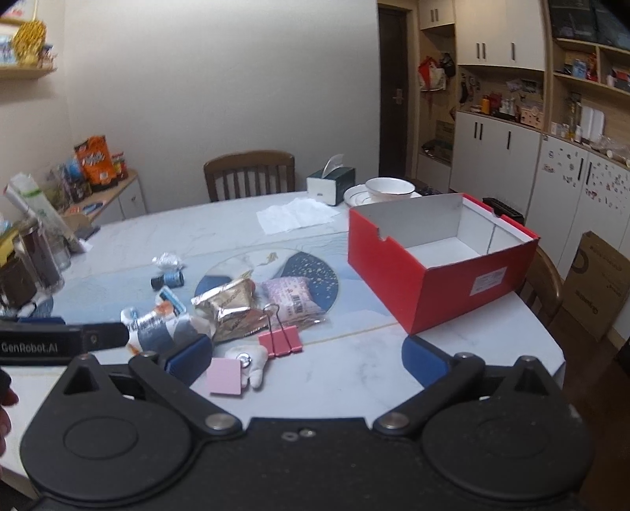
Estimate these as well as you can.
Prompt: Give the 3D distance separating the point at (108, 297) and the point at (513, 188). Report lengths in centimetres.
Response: It's about 252.5 cm.

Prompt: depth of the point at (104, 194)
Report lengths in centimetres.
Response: The depth is 104.6 cm.

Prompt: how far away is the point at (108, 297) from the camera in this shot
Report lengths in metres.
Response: It's roughly 0.496 m from the lens.

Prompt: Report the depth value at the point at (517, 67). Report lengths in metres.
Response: 1.366 m or so.

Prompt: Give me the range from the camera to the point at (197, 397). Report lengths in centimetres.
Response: About 6.4 cm from the camera.

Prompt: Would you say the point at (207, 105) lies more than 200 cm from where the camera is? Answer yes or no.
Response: No

